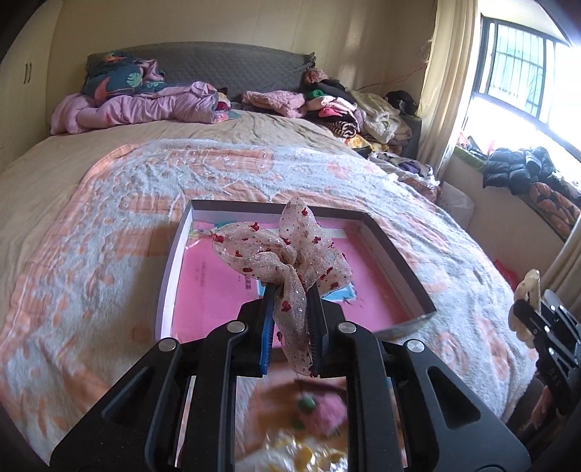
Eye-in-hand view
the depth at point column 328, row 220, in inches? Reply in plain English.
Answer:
Point column 328, row 220 lies at roughly 14.9 in from the camera.
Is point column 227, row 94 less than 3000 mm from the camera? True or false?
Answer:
true
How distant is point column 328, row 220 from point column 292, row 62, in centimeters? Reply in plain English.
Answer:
The segment joining point column 292, row 62 and point column 328, row 220 has a length of 192.7 cm.
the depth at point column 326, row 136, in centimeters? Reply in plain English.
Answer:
Seen from the camera, point column 326, row 136 lies at a depth of 108.4 cm.
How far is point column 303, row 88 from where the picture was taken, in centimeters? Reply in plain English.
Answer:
Along the camera's viewing axis, point column 303, row 88 is 168.8 cm out.
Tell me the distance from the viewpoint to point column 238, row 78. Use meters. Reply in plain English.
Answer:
Point column 238, row 78 sits 1.533 m from the camera.
